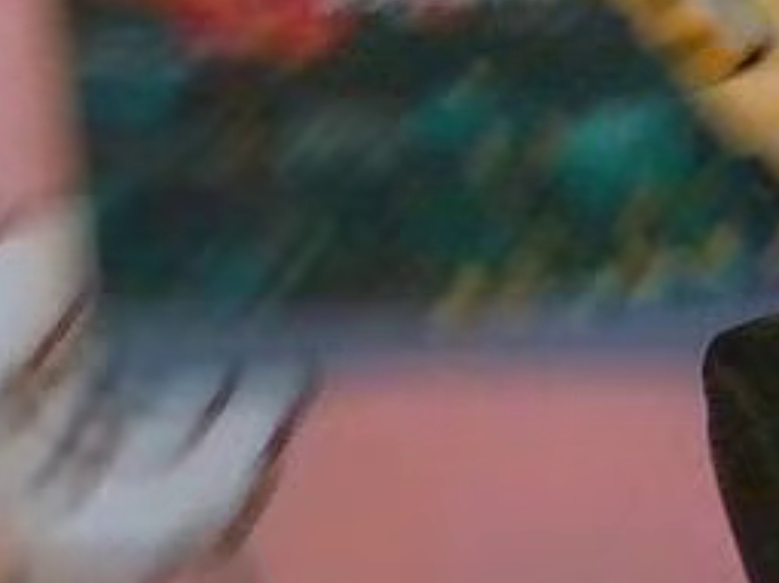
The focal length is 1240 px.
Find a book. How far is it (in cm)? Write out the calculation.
Location: (377, 123)
Endpoints: (77, 102), (669, 75)
Span in pixels = √((669 − 77)² + (102 − 75)²) = 593 px
Real span ≈ 13.4 cm
Depth = focal length × real span / span in pixels = 1240 × 13.4 / 593 = 28.0 cm
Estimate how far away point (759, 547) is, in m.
0.094
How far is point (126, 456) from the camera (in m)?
0.208
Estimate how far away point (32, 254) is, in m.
0.247
